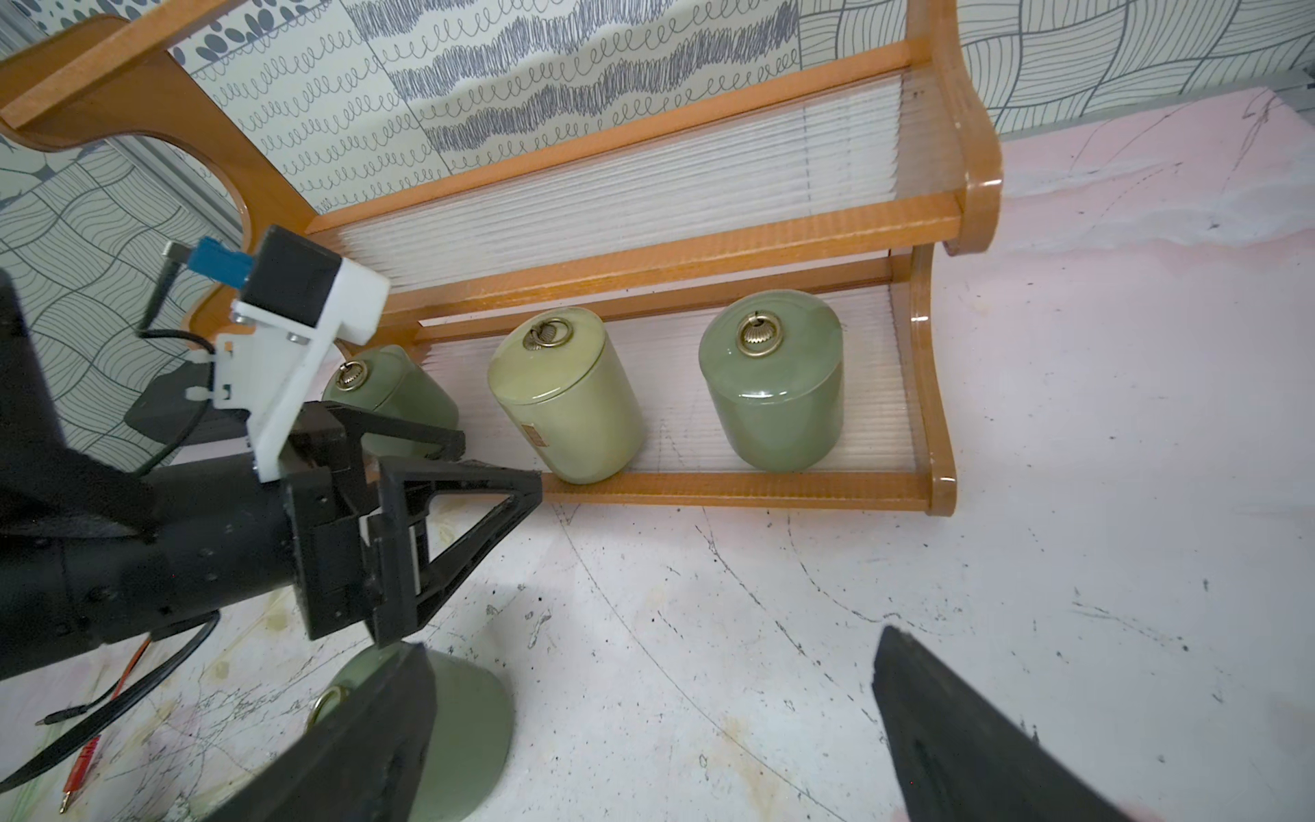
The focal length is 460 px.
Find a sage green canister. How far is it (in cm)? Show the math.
Position in the image: (774, 346)
Endpoints: (706, 380), (842, 380)
Size in the image = 842 − 706 = 136 px
Real size ≈ 6.8 cm
Depth = focal length × real size ÷ size in the image = 460 × 6.8 ÷ 136 = 23.0 cm
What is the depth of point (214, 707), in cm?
34.9
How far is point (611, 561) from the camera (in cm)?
31.1
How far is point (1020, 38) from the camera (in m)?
0.382
